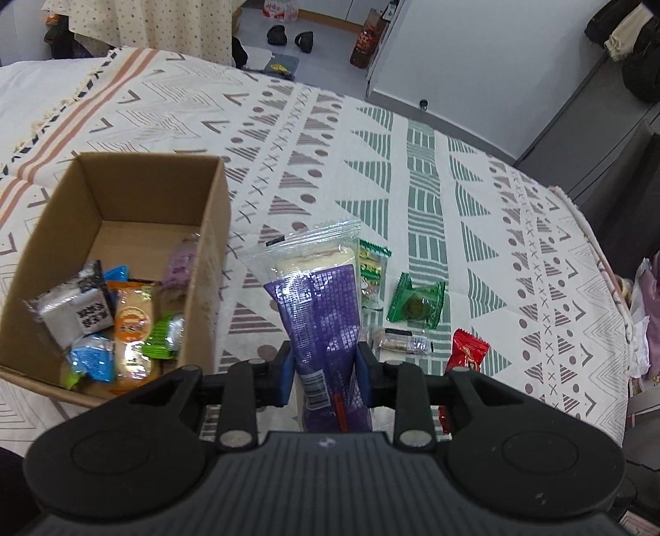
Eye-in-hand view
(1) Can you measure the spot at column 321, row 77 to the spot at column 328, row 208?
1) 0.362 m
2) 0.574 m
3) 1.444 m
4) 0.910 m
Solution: 3
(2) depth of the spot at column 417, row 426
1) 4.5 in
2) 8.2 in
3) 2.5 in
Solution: 3
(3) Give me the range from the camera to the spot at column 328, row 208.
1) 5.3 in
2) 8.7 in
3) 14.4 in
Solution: 3
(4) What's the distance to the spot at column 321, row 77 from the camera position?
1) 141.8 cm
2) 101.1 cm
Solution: 1
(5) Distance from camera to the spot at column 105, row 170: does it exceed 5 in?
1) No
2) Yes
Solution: 2
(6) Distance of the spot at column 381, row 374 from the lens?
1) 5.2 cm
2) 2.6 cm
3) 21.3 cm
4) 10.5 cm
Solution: 4
